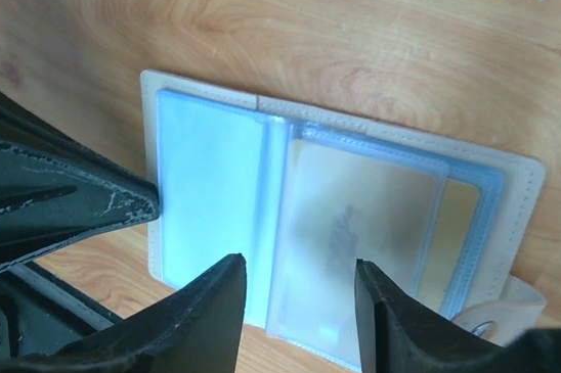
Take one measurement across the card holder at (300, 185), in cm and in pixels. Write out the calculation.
Physical size ≈ 14.6 cm
Edges: (161, 197), (506, 277)
Size in pixels = sqrt((506 - 161)^2 + (277 - 197)^2) = 354 px
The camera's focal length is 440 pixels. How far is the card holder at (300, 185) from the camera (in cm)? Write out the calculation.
Distance = focal length * physical size / size in pixels = 440 * 14.6 / 354 = 18.1 cm
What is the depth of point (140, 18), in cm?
18.0
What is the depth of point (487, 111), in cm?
13.8
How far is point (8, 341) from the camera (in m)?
0.304
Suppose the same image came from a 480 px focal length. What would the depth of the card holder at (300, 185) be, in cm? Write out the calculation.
Distance = focal length * physical size / size in pixels = 480 * 14.6 / 354 = 19.8 cm
